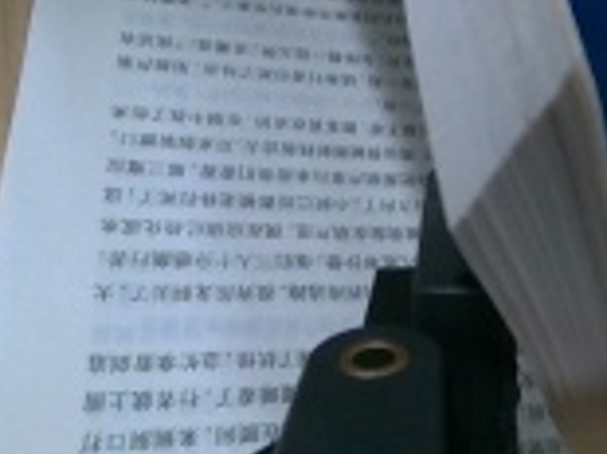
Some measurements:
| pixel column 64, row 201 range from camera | 19.6 cm |
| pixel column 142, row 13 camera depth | 22.2 cm |
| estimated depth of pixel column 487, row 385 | 7.8 cm |
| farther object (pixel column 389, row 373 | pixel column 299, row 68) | Pixel column 299, row 68 |
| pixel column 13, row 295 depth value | 18.6 cm |
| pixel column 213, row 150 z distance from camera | 20.5 cm |
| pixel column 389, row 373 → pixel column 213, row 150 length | 14.0 cm |
